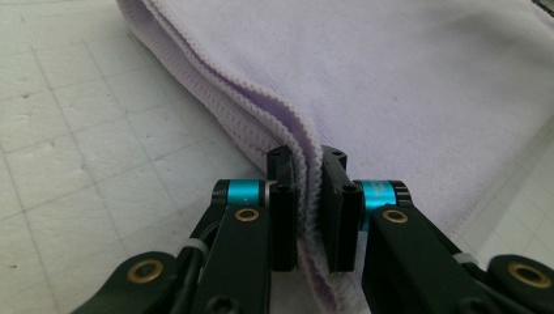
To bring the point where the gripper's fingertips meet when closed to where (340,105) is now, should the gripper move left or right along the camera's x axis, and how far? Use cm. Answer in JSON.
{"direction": "right", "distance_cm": 2.4}

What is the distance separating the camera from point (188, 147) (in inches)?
4.49

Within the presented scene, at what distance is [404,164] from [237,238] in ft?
0.345

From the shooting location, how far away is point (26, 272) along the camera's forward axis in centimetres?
7.9

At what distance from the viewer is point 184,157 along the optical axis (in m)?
0.111

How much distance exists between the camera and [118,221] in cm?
9.2

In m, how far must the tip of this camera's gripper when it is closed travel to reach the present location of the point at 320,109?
0.043

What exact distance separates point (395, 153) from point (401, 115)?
0.036 meters

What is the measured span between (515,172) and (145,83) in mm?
204

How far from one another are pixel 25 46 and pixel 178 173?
0.088m

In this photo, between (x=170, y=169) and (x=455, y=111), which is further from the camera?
(x=455, y=111)

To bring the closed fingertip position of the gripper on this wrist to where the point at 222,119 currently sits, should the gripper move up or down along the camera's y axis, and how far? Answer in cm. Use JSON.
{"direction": "up", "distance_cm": 2.0}

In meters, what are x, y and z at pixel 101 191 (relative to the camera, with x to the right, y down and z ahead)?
(-0.060, 0.012, 0.096)

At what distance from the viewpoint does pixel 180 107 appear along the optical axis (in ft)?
0.400

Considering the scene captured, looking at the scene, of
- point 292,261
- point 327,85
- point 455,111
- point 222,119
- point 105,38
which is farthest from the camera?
point 455,111

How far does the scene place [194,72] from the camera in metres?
0.106

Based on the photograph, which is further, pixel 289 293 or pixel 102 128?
pixel 102 128

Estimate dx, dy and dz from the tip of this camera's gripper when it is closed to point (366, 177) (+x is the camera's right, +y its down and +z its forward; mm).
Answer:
(28, 2, 8)

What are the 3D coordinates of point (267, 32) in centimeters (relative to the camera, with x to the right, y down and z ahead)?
(-0.5, -7.3, 16.7)

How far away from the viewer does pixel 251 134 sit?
100 mm

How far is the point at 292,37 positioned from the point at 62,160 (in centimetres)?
13.4

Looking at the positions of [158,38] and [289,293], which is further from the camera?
[158,38]

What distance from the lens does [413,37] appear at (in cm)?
21.6

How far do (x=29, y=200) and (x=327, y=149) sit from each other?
0.319ft

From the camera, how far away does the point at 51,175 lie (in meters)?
0.094

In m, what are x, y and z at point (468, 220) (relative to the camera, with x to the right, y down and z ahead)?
(0.087, 0.029, 0.127)

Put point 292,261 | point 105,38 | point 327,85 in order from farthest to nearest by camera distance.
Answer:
point 327,85
point 105,38
point 292,261
